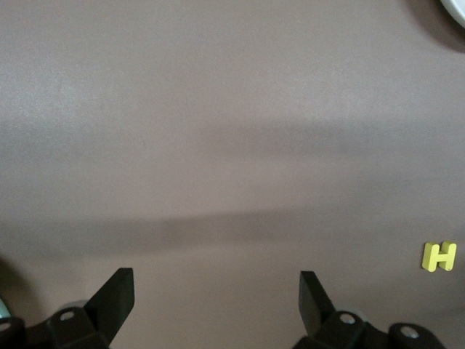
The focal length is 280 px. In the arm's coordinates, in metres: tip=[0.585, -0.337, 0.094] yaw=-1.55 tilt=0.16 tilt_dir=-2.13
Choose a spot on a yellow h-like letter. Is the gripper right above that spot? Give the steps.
Yellow h-like letter: pixel (433, 257)
Spot straight below the gripper: (208, 226)
Gap right in the picture ~ 0.234 m
Gap up in the picture ~ -0.050 m
Picture right, in the arm's axes = (cos(yaw), sin(yaw)) = (cos(-1.55), sin(-1.55)) = (0.021, -1.000)
Picture up, in the arm's axes = (-sin(yaw), cos(yaw)) = (1.000, 0.021)
Move = gap right * picture right + gap up * picture up = 0.234 * (0.021, -1.000) + (-0.050) * (1.000, 0.021) = (-0.045, -0.235) m
Target = tip + move = (0.585, -0.337) + (-0.045, -0.235) = (0.540, -0.572) m
Distance to move = sqrt((-0.045)**2 + (-0.235)**2) = 0.239 m
Lined up (within 0.02 m)? 0.239 >= 0.02, so no
